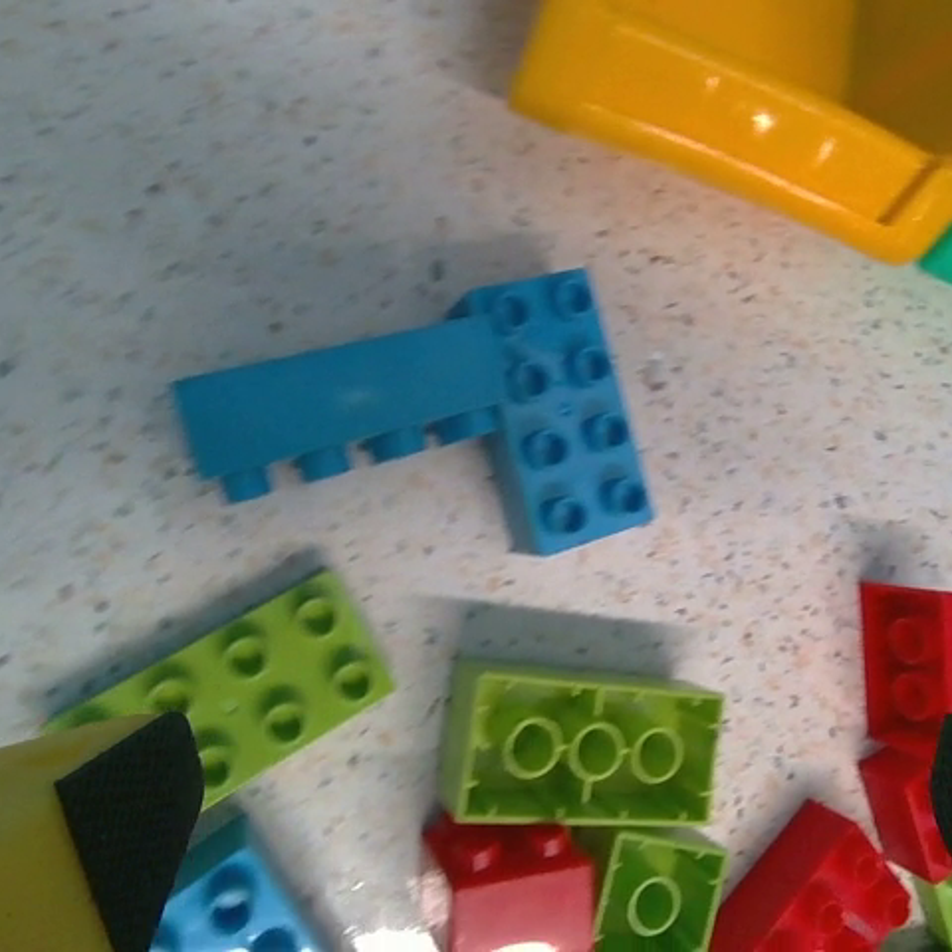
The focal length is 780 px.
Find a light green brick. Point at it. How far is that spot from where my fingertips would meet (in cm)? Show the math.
Where the fingertips would meet: pixel (565, 758), depth ~ 9.3 cm
Light green brick: pixel (586, 744), depth ~ 18.4 cm
Ahead = object depth - fingertip depth = 18.4 - 9.3 = 9.1 cm
Right of the fingertips ~ 0.6 cm
Down from the fingertips ~ 3.0 cm
Distance = sqrt(ahead**2 + right**2 + down**2) = sqrt(9.1**2 + 0.6**2 + 3.0**2) = 9.6 cm
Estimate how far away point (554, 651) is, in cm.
19.7
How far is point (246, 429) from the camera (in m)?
0.14
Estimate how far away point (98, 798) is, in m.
0.07
